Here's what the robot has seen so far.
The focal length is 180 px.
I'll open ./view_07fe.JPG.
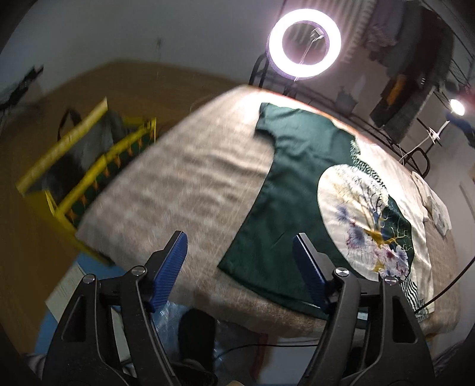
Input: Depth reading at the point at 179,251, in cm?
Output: 10 centimeters
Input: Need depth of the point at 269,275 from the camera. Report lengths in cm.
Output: 18 centimeters
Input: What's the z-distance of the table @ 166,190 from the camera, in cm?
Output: 24 centimeters
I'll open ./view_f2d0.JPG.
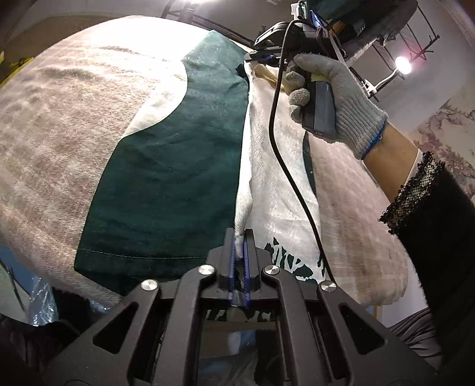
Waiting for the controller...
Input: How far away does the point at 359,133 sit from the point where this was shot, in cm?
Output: 15 centimeters
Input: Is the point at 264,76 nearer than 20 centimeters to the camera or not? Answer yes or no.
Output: no
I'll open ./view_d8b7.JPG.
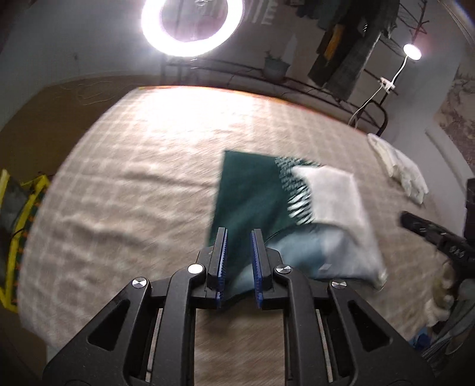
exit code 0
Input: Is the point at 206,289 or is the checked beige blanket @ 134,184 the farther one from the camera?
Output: the checked beige blanket @ 134,184
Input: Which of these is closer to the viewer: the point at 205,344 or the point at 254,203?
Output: the point at 205,344
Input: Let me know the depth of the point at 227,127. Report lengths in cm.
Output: 35 centimeters
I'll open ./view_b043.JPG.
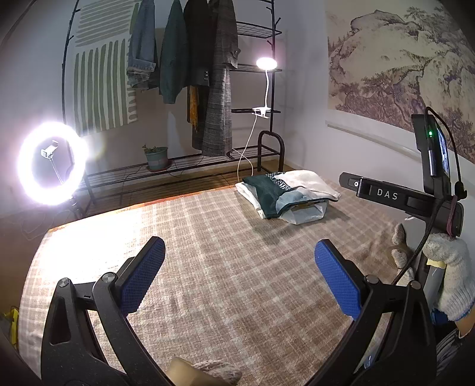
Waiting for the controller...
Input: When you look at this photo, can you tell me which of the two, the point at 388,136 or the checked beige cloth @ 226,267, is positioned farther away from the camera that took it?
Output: the point at 388,136
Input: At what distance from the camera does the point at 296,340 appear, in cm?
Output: 20 centimeters
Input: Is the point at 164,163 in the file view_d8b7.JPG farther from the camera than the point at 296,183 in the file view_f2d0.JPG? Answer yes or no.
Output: yes
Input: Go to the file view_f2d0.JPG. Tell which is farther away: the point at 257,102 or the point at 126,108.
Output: the point at 257,102
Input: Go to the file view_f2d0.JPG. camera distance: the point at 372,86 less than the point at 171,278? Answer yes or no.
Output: no
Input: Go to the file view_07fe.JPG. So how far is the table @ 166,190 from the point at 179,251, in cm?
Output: 15 centimeters
